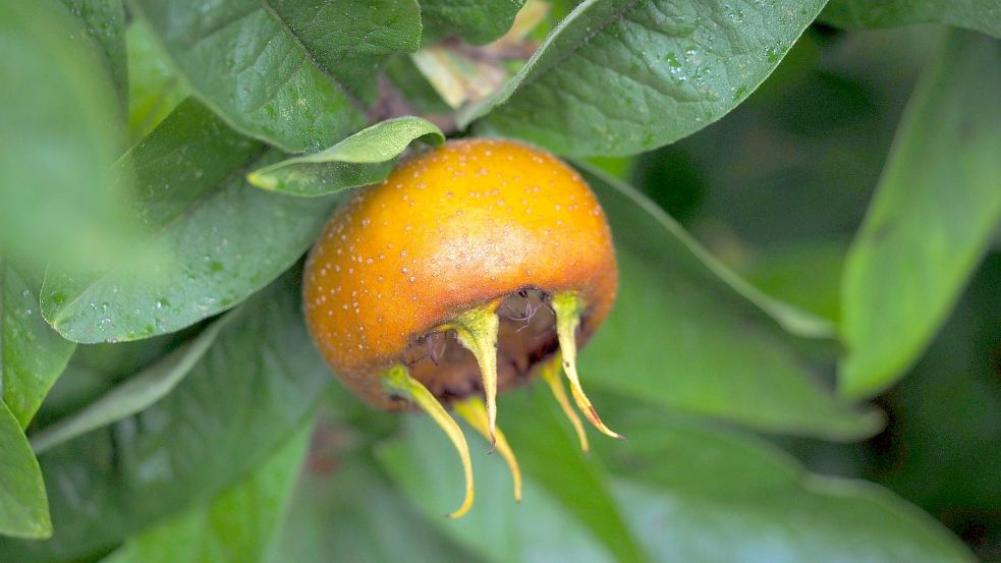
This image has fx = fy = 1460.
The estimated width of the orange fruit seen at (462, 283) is 0.04m.
